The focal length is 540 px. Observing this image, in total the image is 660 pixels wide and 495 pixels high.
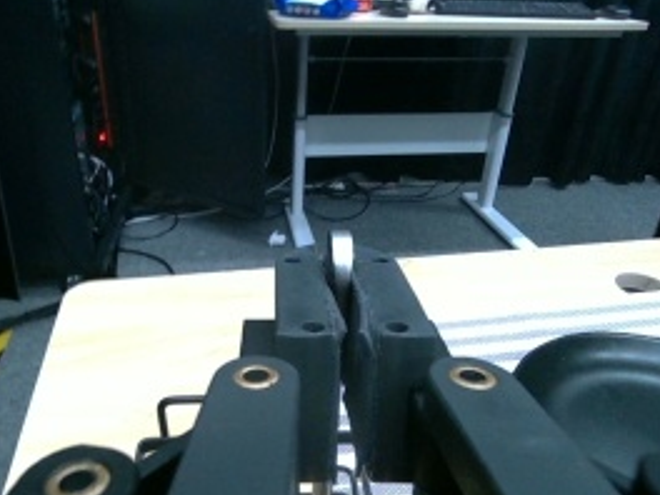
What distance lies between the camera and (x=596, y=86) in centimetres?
229.0

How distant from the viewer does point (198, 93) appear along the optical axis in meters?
1.63

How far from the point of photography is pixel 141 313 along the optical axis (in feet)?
1.51

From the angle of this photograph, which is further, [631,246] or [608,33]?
[608,33]

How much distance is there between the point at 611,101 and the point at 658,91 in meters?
0.21

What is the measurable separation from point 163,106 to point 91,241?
21.15 inches

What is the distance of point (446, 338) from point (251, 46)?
1.24 metres

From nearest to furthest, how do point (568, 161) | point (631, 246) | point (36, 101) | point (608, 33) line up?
point (631, 246), point (36, 101), point (608, 33), point (568, 161)

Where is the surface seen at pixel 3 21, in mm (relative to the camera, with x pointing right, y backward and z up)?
(-714, -1127, 497)

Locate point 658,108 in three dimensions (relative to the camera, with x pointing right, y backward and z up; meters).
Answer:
(1.366, -2.412, 0.579)

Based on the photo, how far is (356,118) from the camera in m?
1.88

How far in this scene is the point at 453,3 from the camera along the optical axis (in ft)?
5.17

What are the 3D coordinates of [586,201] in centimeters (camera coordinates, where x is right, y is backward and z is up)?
(104.5, -233.6, 18.8)

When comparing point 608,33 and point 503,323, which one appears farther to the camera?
point 608,33

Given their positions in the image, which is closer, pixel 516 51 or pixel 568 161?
pixel 516 51

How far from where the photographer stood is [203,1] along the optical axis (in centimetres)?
148.6

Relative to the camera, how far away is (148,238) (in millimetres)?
1802

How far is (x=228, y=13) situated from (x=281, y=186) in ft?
2.35

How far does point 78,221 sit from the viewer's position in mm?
1395

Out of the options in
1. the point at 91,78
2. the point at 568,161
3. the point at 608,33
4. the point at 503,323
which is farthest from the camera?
the point at 568,161

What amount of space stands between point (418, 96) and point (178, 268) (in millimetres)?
1101

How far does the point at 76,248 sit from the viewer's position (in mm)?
1428

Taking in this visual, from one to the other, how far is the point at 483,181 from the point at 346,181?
539 millimetres
